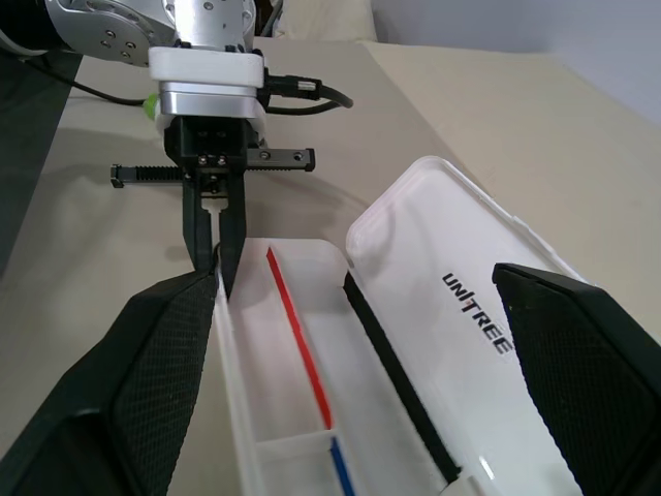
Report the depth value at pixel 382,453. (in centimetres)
about 19.9 centimeters
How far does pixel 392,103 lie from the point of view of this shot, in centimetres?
about 50.2 centimeters
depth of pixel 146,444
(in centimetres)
about 6.2 centimeters
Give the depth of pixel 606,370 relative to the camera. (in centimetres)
about 6.4 centimeters
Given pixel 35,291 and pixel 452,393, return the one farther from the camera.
pixel 35,291
